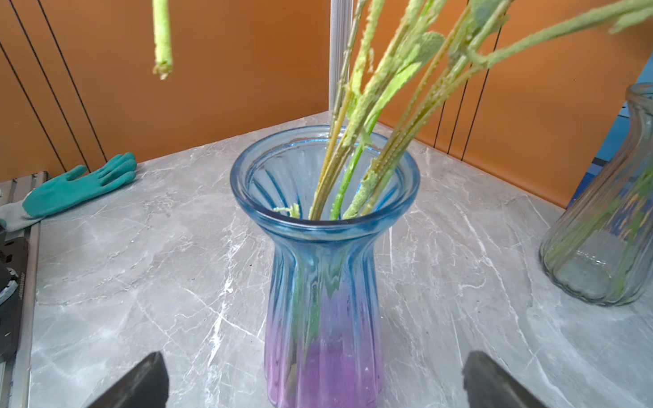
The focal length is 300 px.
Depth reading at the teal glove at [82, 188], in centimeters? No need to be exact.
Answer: 51
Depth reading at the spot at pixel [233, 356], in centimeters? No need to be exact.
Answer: 31
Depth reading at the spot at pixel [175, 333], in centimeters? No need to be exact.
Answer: 33
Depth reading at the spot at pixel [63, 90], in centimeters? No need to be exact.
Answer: 54
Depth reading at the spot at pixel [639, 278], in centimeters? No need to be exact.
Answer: 35
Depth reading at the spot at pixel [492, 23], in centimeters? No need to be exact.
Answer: 11
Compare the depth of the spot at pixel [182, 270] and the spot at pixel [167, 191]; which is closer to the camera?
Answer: spot at pixel [182, 270]
